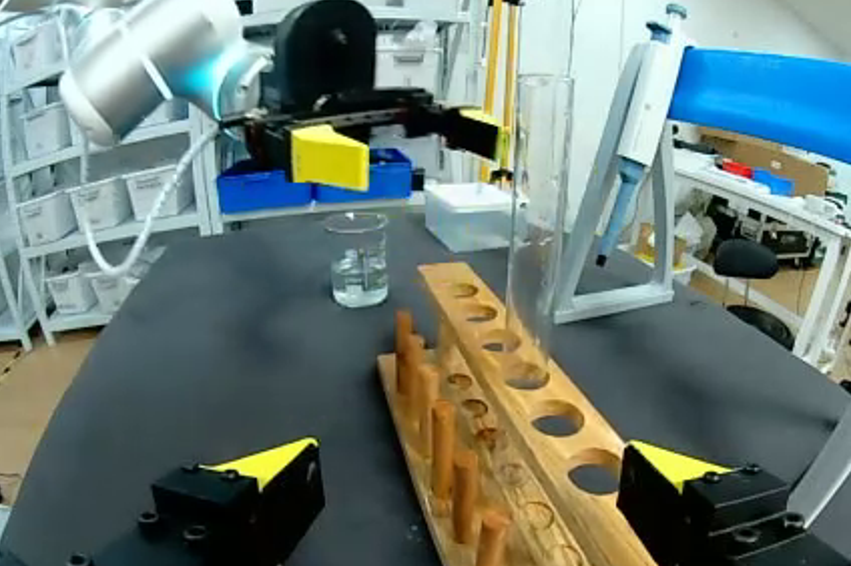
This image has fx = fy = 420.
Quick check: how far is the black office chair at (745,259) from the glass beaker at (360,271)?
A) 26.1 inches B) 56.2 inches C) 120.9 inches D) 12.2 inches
B) 56.2 inches

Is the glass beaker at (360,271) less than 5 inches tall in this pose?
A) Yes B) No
A) Yes

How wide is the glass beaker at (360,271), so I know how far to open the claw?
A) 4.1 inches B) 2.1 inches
B) 2.1 inches

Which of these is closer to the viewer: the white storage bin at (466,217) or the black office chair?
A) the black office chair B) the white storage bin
B) the white storage bin

